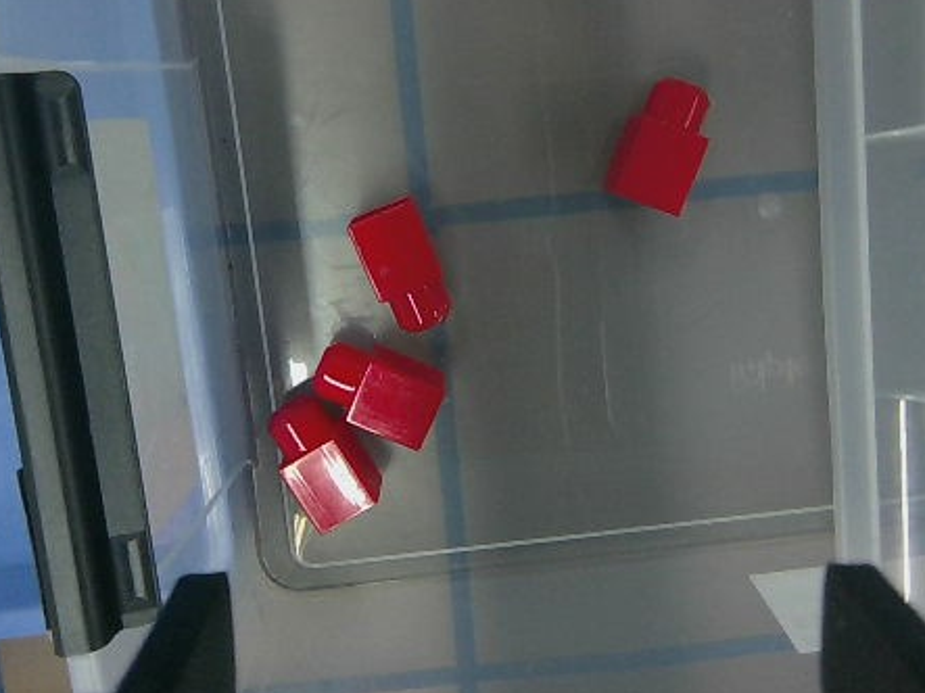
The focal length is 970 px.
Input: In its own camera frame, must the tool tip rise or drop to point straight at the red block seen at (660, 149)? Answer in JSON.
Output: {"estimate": "up"}
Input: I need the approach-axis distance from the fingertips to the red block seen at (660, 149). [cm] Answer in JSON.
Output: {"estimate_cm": 26.6}
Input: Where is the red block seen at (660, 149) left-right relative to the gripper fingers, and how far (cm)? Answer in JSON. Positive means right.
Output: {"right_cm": 7.8}
